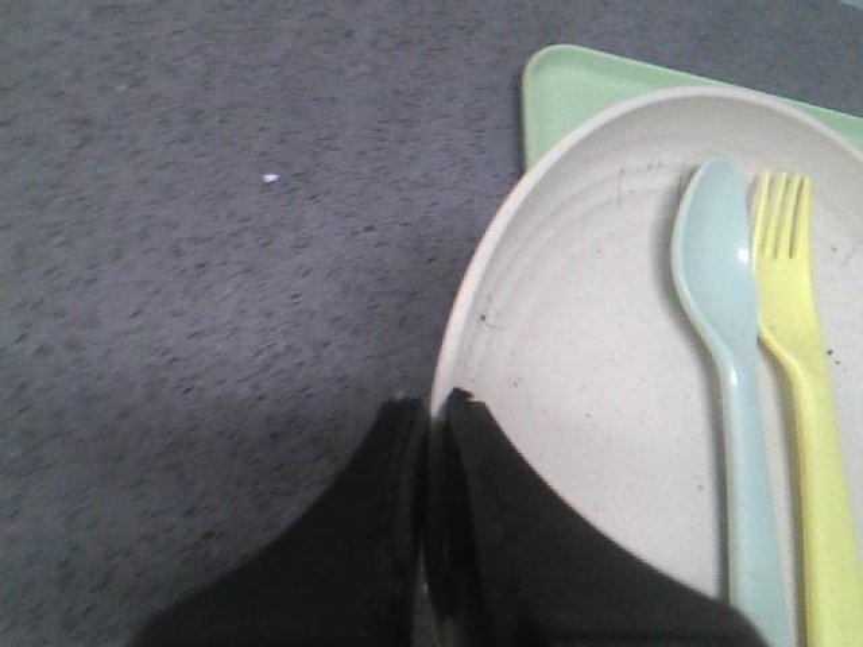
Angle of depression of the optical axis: 60 deg
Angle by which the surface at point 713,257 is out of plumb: 70 deg
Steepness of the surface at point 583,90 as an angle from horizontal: 2 deg
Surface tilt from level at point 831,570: 8 deg
